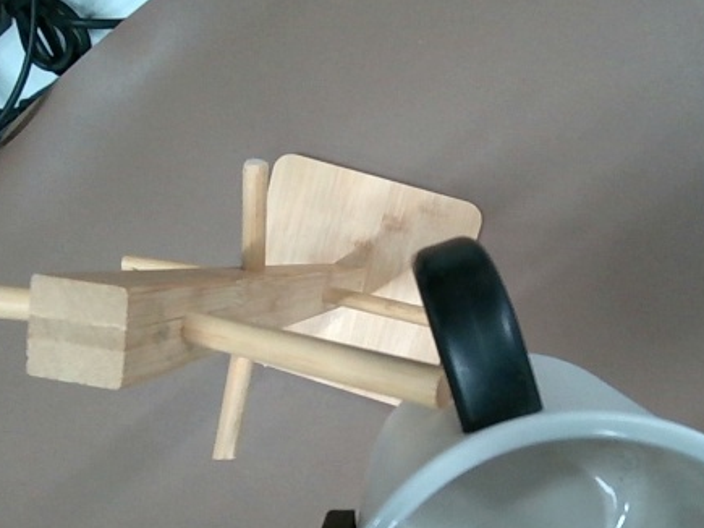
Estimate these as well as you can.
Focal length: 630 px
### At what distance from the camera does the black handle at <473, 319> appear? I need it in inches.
Its depth is about 4.7in.

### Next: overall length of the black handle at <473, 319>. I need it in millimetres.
I'd put the black handle at <473, 319> at 37mm.

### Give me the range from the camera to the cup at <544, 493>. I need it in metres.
0.188m or so.

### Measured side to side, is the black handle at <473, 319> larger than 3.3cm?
no

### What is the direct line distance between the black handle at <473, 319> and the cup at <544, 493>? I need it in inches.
The distance is about 3.6in.

